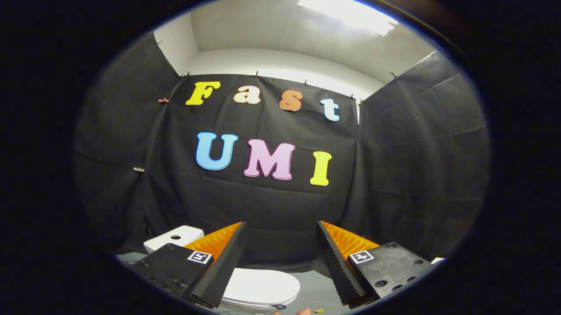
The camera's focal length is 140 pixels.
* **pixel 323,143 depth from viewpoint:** 116.4 cm
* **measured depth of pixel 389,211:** 72.0 cm
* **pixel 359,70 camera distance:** 163.6 cm
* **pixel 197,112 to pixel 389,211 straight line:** 170.5 cm
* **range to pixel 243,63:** 119.0 cm
